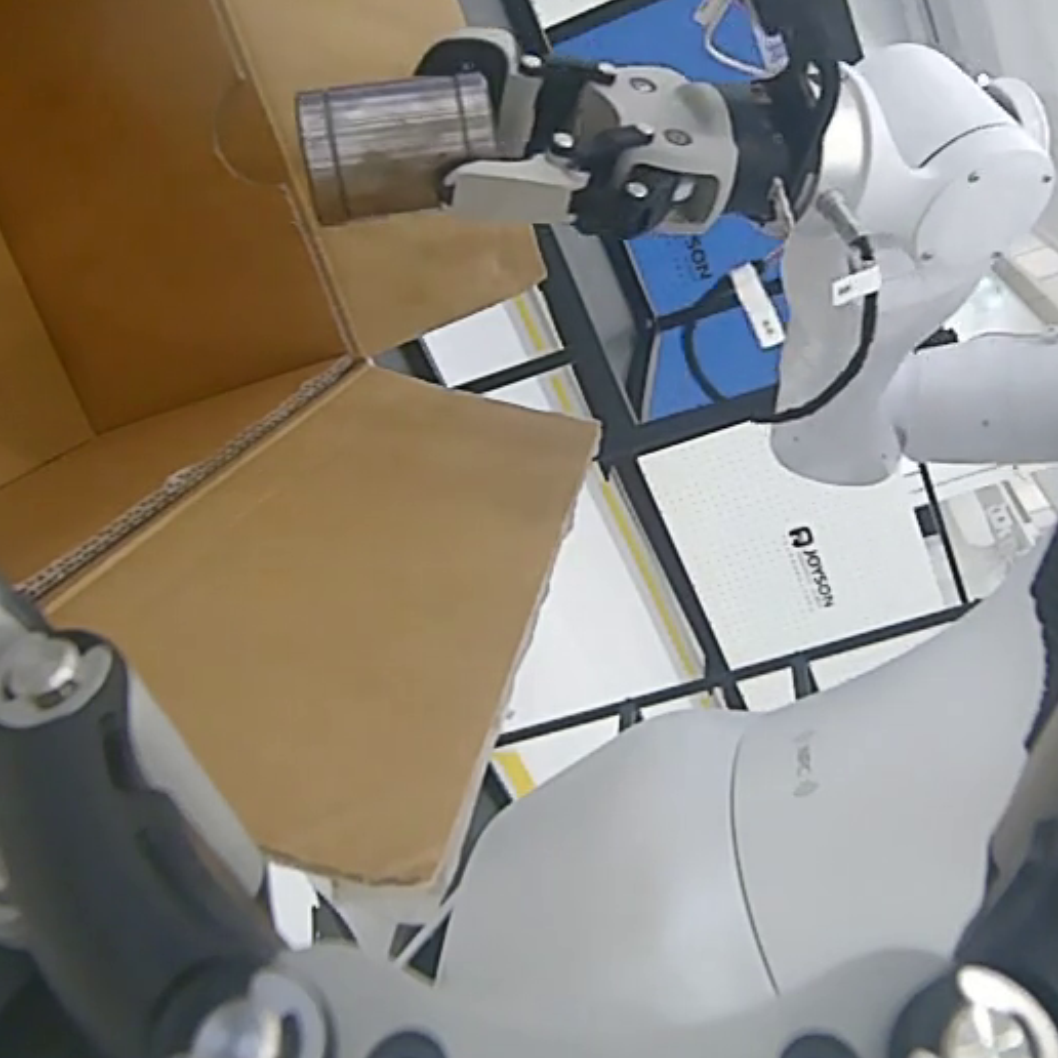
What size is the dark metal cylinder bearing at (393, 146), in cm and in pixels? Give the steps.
Physical span ≈ 6.9 cm
Edges: (304, 160), (492, 132)
Span in pixels = √((492 - 304)² + (160 - 132)²) = 190 px
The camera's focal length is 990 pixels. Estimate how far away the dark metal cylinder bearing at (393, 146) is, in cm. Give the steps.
Depth = focal length × physical span / span in pixels = 990 × 6.9 / 190 = 36.0 cm
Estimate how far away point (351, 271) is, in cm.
48.5
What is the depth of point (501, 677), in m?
0.257
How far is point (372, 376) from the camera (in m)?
0.458
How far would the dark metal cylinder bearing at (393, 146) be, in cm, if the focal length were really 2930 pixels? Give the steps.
Depth = focal length × physical span / span in pixels = 2930 × 6.9 / 190 = 106.4 cm
